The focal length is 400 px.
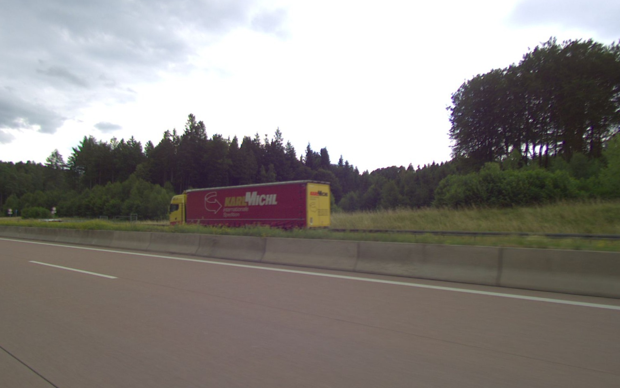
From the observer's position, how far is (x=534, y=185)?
34257 millimetres

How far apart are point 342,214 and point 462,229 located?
10.2 meters

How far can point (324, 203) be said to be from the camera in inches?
1013

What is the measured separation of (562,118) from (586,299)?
261ft

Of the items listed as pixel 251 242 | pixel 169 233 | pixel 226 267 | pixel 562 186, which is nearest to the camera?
pixel 226 267

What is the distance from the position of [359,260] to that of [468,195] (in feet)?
93.9

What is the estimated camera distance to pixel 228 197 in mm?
31381

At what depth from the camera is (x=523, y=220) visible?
29668 millimetres

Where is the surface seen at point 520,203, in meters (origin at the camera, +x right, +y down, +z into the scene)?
(17.18, 0.78, 34.14)

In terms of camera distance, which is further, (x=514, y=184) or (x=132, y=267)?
(x=514, y=184)

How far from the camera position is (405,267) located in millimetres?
9913

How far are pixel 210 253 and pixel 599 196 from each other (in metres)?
31.8

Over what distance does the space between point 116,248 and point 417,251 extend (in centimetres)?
1433

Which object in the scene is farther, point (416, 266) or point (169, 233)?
point (169, 233)

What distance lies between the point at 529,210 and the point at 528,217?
1.41m

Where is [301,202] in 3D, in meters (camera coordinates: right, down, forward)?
(-0.63, 0.58, 26.87)

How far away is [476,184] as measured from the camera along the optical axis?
1420 inches

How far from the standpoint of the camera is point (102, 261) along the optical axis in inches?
502

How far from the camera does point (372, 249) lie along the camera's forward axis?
1065cm

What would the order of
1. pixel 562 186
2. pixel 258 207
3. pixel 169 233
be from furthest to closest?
pixel 562 186, pixel 258 207, pixel 169 233

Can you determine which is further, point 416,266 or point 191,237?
point 191,237

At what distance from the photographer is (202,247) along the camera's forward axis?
14962mm

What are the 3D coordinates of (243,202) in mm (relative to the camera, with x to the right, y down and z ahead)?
(-5063, 620, 30395)
